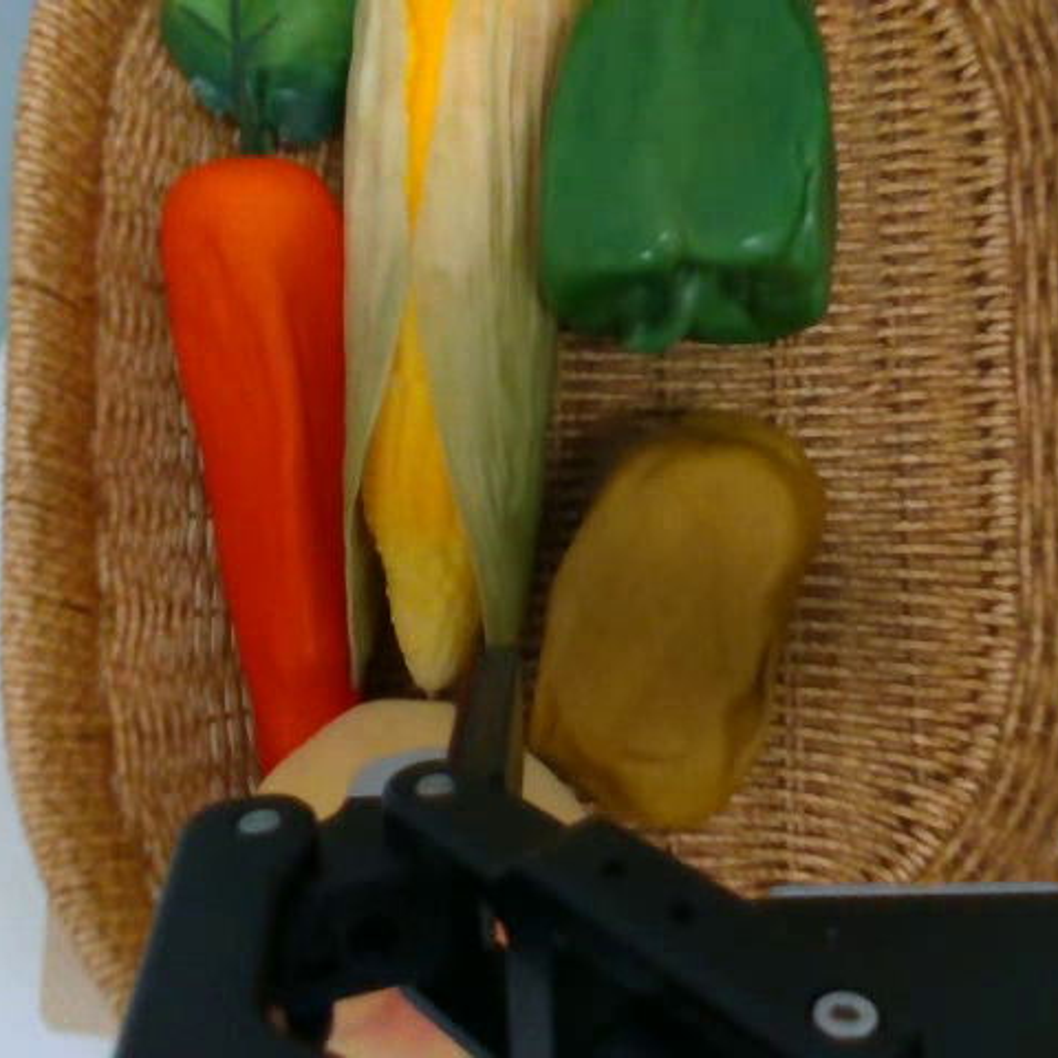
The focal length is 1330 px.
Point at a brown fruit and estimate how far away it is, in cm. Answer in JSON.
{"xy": [668, 616], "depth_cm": 28.2}
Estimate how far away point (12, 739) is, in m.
0.277
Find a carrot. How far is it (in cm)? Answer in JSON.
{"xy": [252, 441], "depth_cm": 30.8}
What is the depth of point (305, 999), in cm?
12.9
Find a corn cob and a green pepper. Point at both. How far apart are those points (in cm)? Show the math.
Corn cob: pixel (437, 329), depth ≈ 29.8 cm
Green pepper: pixel (688, 168), depth ≈ 27.8 cm
Difference in the image plane ≈ 6.3 cm
Depth difference = 29.8 − 27.8 = 2.0 cm
Straight-line distance = √(difference in the image plane² + depth difference²) = √(6.3² + 2.0²) = 6.6 cm
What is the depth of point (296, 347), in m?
0.309
